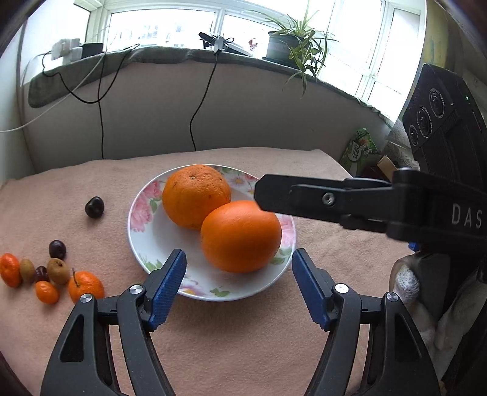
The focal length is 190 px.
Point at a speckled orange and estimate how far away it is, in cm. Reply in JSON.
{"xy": [196, 195], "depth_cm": 17.2}
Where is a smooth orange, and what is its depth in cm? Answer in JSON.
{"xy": [240, 236], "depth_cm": 14.1}
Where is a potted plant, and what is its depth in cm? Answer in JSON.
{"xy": [292, 46], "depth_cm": 33.5}
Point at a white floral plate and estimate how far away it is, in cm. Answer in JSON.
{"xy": [138, 240], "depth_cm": 15.4}
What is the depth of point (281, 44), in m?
0.40
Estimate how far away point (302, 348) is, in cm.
12.9
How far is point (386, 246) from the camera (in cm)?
24.7
